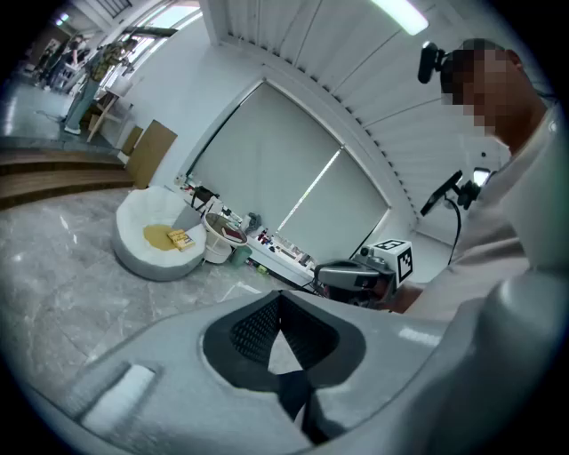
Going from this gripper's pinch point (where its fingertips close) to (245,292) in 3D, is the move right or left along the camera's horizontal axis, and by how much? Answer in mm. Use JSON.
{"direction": "left", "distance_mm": 464}

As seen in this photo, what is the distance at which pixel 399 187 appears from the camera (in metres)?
2.221

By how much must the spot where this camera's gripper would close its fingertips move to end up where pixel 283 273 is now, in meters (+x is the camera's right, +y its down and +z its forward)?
(-0.018, 0.787, 2.190)

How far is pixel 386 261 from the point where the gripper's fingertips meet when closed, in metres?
0.182

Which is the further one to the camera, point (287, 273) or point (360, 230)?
point (360, 230)

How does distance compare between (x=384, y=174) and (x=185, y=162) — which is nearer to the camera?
(x=185, y=162)

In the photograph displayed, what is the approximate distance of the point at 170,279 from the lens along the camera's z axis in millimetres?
867

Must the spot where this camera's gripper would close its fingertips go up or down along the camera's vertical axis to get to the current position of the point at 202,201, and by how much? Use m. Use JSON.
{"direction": "up", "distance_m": 0.430}

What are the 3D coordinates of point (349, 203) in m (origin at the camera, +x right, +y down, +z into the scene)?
(1.257, -0.438, 2.384)

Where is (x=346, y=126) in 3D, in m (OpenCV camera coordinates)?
(1.019, -1.623, 1.778)

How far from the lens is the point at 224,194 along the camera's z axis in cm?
199.9

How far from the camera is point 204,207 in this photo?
69.64 inches

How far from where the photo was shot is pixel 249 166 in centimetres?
196.4

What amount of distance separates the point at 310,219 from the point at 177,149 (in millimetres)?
2400

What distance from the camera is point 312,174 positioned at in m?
2.141

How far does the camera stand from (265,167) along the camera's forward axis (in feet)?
6.579

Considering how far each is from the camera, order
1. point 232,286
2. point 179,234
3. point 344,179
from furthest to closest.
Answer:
point 344,179 > point 232,286 > point 179,234

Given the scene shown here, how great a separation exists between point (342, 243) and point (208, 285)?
242.8 centimetres

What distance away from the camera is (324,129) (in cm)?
197.1

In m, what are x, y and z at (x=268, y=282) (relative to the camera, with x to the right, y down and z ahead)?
(-0.249, 0.894, 2.027)

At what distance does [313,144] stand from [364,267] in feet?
7.679

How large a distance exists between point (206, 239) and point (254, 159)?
1386 mm

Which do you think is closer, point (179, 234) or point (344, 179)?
point (179, 234)

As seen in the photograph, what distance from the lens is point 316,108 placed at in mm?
1722

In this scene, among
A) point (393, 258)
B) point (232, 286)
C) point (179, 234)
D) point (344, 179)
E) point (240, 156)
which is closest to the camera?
point (393, 258)

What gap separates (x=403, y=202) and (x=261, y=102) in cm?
340.5

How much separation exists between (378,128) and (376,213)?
1.716 m
